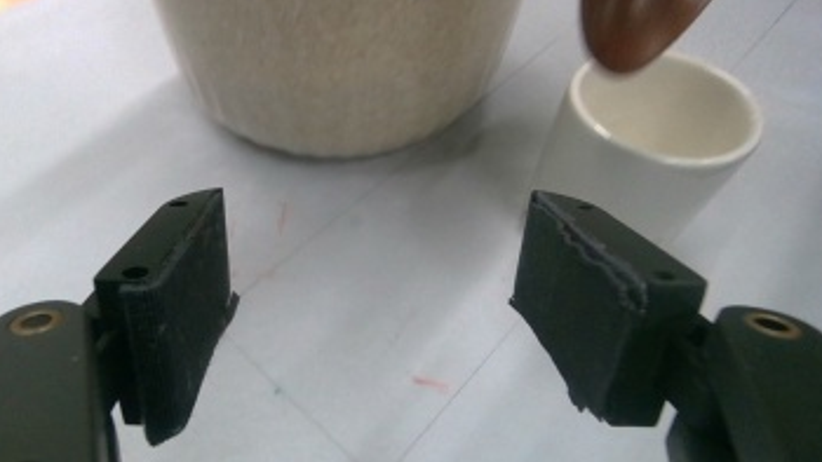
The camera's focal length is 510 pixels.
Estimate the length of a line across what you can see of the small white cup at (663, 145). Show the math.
True span: about 5.8 cm
Edges: (565, 101), (730, 175)
Apparent span = sqrt((730 - 565)^2 + (175 - 101)^2) = 181 px
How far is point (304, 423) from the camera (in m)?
0.185
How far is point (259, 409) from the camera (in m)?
0.188
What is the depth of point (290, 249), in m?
0.230
